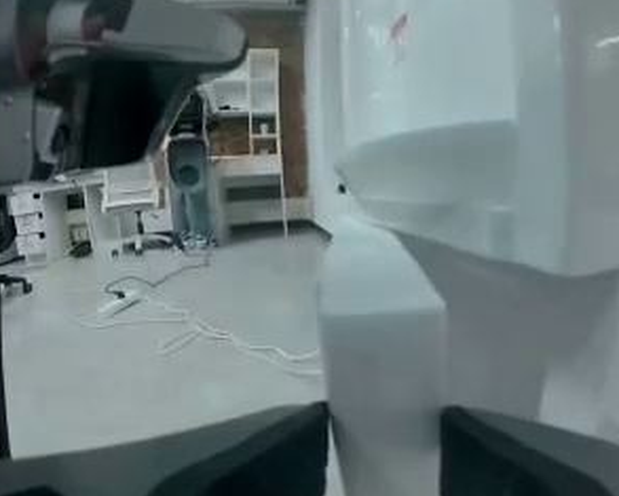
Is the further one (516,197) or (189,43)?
(189,43)

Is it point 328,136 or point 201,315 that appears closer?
point 201,315

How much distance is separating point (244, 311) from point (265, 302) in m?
0.102

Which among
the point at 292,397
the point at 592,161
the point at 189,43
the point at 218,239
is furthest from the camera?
the point at 218,239

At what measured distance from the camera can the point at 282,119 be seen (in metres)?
3.464

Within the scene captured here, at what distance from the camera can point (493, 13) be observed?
0.397 feet

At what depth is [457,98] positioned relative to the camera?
0.170m

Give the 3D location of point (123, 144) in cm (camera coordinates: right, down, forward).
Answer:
(-11.5, -6.2, 18.6)

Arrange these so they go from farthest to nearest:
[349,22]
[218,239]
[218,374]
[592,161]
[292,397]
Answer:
[218,239] > [218,374] > [292,397] > [349,22] > [592,161]

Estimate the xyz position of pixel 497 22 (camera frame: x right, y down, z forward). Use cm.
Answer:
(8.7, -11.5, 12.0)

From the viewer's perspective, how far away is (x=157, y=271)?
6.594ft

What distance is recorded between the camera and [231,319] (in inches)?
46.08

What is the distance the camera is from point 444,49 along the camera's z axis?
173 millimetres

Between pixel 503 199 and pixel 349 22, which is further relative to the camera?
pixel 349 22

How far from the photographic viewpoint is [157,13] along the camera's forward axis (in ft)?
0.447

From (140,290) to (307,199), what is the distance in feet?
7.585

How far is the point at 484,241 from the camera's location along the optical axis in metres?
0.119

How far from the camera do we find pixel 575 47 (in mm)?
70

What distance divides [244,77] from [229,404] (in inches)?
131.85

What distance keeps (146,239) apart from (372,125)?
9.956ft

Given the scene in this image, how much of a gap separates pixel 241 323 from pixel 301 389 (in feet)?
1.556

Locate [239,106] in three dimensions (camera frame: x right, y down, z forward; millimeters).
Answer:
(-777, -1483, 3283)

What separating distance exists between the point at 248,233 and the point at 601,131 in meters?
3.378
